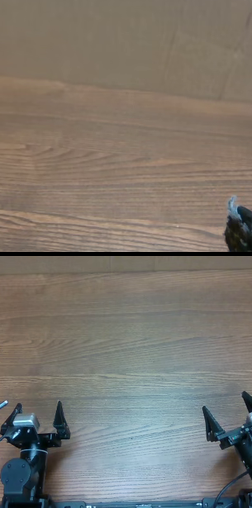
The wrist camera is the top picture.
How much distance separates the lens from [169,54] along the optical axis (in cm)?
60.1

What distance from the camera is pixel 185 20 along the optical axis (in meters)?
0.569

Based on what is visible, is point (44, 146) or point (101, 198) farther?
point (44, 146)

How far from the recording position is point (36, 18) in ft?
1.767

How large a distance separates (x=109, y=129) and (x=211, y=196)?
7.58 inches

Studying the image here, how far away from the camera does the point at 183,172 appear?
0.399 metres

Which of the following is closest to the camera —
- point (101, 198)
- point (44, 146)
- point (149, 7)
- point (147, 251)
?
point (147, 251)

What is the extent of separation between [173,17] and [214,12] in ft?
0.278

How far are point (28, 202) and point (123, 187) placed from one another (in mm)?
120

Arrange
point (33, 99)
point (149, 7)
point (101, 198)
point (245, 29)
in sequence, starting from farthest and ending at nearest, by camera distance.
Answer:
point (245, 29)
point (149, 7)
point (33, 99)
point (101, 198)

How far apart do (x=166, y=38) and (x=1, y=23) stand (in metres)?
0.350

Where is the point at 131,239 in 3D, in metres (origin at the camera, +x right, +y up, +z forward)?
(0.005, -0.120, 0.285)

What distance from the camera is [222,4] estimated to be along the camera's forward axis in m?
0.560

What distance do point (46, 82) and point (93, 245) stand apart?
0.416 metres

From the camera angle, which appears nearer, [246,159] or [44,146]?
[44,146]

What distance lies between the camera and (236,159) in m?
0.454

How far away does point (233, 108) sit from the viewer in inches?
24.85

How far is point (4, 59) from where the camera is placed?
57.5 cm

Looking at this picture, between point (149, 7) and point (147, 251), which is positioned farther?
point (149, 7)

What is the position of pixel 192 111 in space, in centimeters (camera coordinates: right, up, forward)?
(13.7, 3.0, 57.9)

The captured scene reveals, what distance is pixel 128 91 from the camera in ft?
2.039

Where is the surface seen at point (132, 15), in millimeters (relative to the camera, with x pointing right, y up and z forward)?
(13, 228, 555)

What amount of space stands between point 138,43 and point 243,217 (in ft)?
1.756
